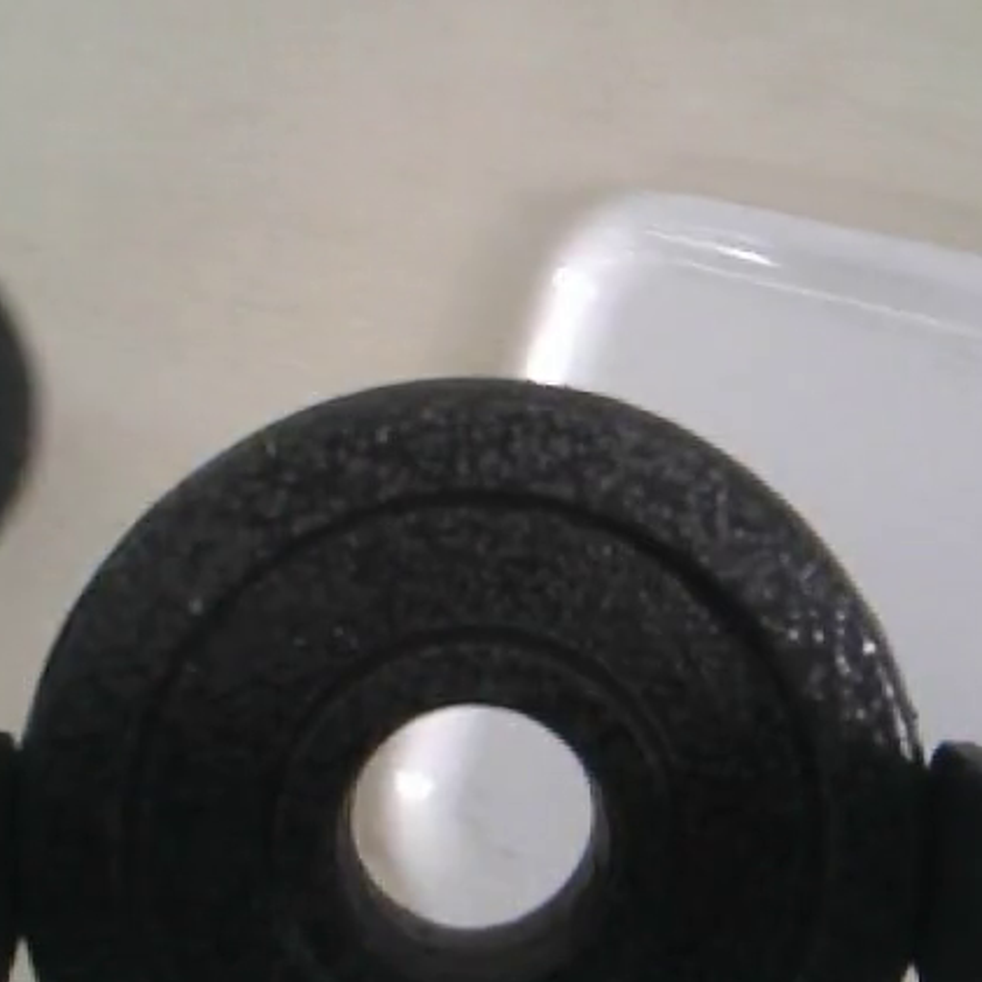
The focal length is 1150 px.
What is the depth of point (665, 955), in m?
0.111
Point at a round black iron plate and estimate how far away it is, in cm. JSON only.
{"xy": [414, 549], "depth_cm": 11.1}
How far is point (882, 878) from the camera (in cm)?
11.1
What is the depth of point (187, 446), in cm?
37.7
